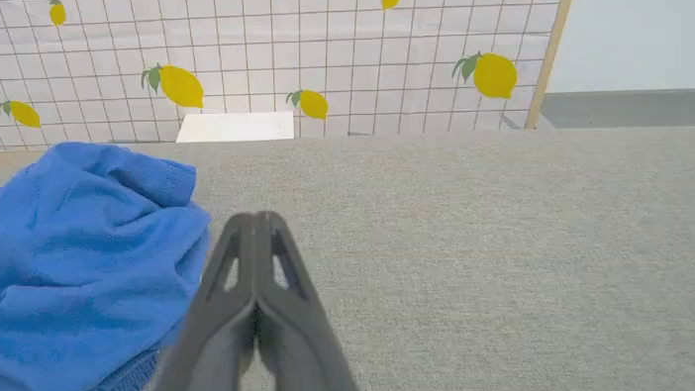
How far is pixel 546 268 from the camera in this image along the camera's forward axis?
0.330 m

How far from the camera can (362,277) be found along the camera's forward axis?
313 mm

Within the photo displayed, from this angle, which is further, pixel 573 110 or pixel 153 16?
pixel 573 110

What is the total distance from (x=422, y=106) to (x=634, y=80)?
55.0 cm

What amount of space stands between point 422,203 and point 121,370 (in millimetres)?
242

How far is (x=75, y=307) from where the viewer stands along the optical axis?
206 millimetres

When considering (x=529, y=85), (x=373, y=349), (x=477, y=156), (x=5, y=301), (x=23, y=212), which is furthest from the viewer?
(x=529, y=85)

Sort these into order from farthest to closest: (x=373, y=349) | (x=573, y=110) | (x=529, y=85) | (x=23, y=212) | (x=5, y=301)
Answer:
(x=573, y=110) → (x=529, y=85) → (x=373, y=349) → (x=23, y=212) → (x=5, y=301)

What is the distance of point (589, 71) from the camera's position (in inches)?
47.69

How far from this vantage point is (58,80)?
0.863 metres

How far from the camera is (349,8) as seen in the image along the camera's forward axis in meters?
0.867

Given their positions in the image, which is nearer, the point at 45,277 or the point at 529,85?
the point at 45,277

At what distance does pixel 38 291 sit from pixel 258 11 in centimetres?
74.4

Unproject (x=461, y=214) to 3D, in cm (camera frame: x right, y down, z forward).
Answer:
(7.8, 1.3, 37.0)

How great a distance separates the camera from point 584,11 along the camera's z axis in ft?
3.689

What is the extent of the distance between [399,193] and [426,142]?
0.091 metres

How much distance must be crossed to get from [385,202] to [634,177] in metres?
0.194

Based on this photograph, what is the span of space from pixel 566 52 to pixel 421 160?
0.884 meters

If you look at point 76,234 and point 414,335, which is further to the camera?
point 414,335

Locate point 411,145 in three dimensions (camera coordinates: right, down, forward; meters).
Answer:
(0.054, -0.046, 0.459)

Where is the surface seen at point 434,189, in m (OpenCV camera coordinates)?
(0.063, -0.005, 0.396)

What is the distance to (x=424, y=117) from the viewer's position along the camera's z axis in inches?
39.97

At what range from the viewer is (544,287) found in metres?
0.317
